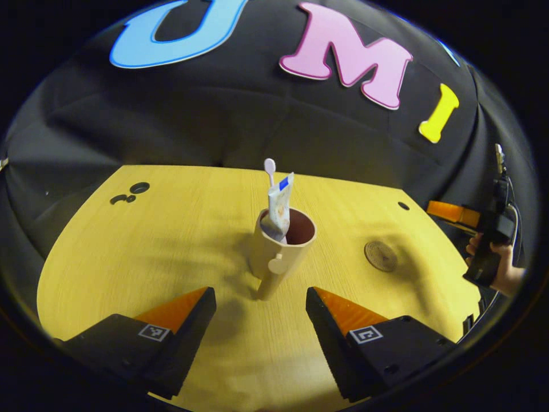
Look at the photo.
point column 227, row 232 distance to camera: 31.1 cm
point column 309, row 138 to point column 111, row 199 straight line: 51.3 cm
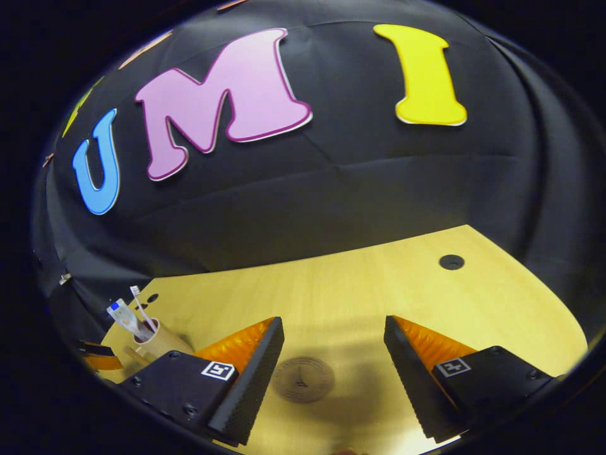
point column 406, row 368 distance to camera: 7.6 cm
point column 270, row 342 to point column 283, row 309 straight line: 26.3 cm
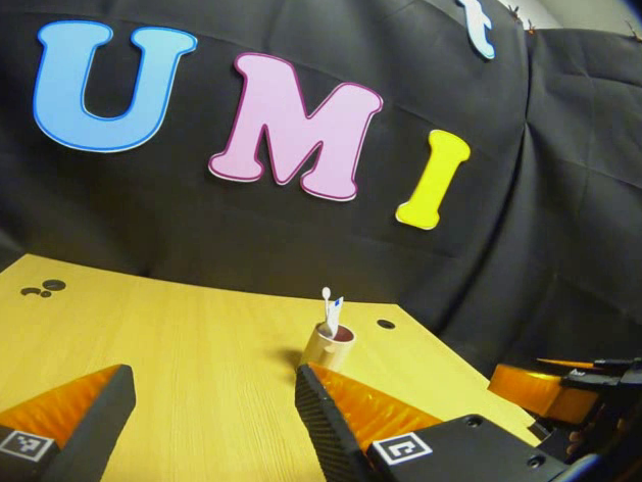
point column 256, row 180 distance to camera: 65.0 cm
point column 307, row 197 to point column 82, row 146 straight line: 48.7 cm
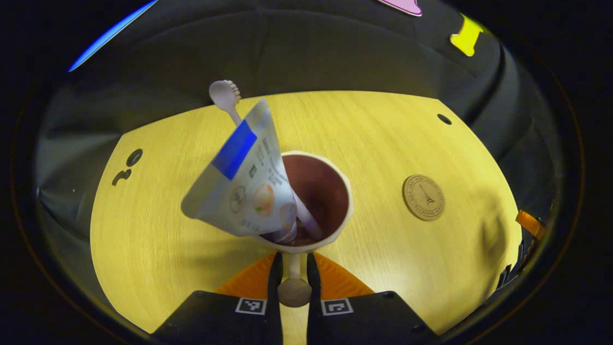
point column 371, row 81 distance to camera: 35.9 cm
point column 314, row 231 to point column 371, row 81 straight line: 41.2 cm
